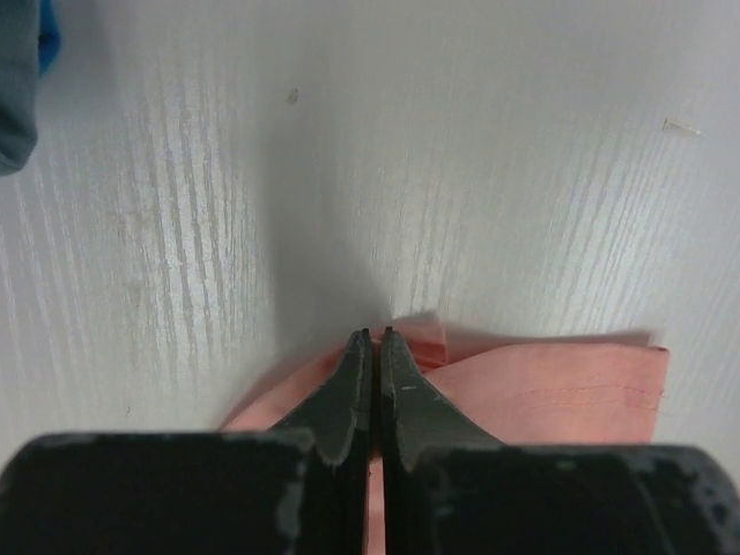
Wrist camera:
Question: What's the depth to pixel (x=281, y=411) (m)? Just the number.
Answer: 0.156

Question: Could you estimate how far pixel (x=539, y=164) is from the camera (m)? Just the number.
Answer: 0.136

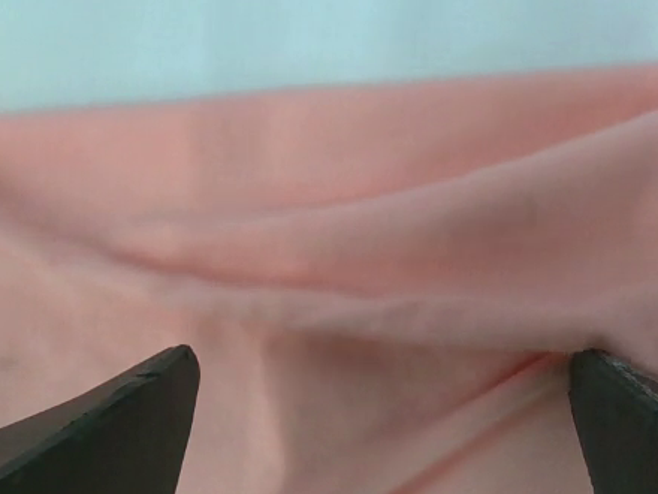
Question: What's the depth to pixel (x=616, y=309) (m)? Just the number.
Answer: 0.144

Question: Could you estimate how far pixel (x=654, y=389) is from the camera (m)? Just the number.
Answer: 0.106

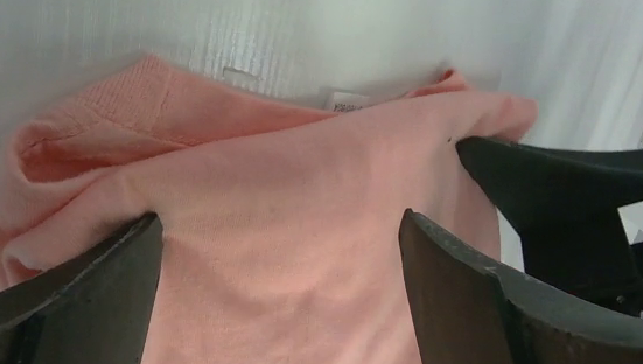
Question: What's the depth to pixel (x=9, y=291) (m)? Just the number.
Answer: 0.085

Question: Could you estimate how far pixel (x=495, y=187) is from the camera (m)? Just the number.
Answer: 0.260

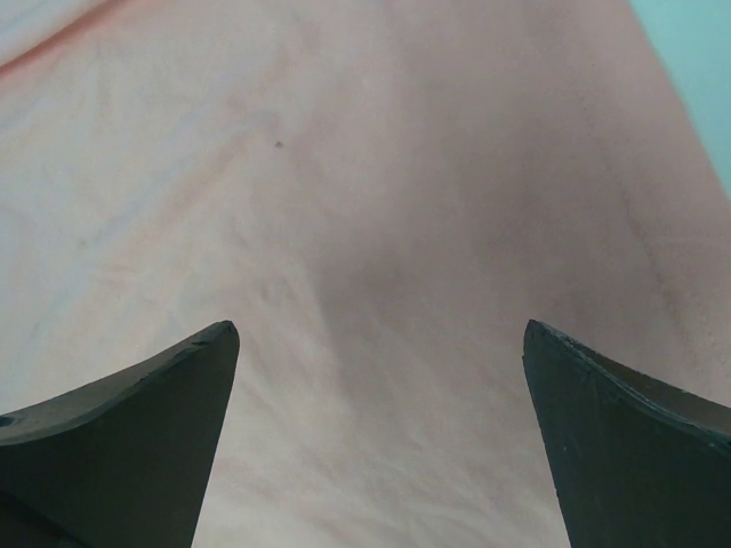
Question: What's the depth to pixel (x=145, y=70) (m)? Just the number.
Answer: 0.224

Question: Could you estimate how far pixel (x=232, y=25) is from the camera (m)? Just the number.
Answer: 0.205

